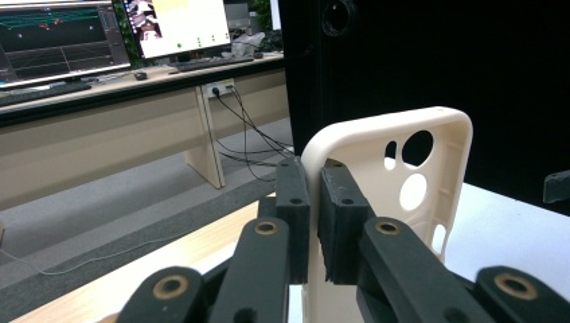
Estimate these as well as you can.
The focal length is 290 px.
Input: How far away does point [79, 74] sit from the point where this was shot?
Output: around 1.57 metres
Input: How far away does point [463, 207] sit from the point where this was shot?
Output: around 0.47 metres
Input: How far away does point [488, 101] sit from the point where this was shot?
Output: around 0.98 metres
